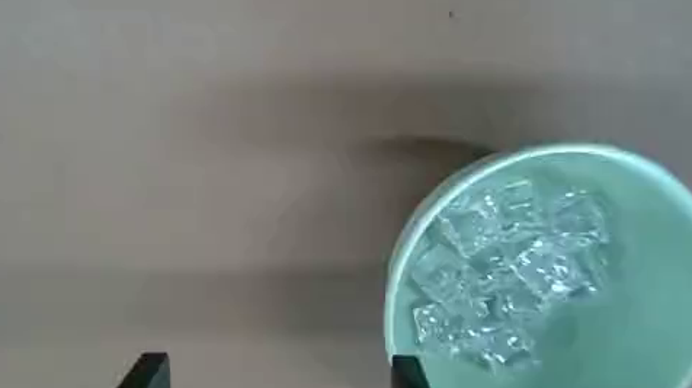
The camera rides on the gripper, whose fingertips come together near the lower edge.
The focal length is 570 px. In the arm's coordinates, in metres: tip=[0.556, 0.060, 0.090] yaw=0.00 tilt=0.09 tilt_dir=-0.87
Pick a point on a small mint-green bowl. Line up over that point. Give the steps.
Small mint-green bowl: at (621, 356)
Going straight down, the gripper lands at: (283, 269)
Gap right in the image: about 0.136 m
Gap up in the image: about -0.029 m
Image right, in the arm's axes = (cos(yaw), sin(yaw)) = (cos(0.00), sin(0.00)) = (1.000, 0.000)
Image up, in the arm's axes = (-sin(yaw), cos(yaw)) = (0.000, 1.000)
Move = gap right * image right + gap up * image up = 0.136 * (1.000, 0.000) + (-0.029) * (0.000, 1.000) = (0.136, -0.029) m
Target = tip + move = (0.556, 0.060) + (0.136, -0.029) = (0.692, 0.031) m
Length of the move = sqrt(0.136^2 + (-0.029)^2) = 0.139 m
Lined up already (within 0.02 m)? 0.139 >= 0.02, so no
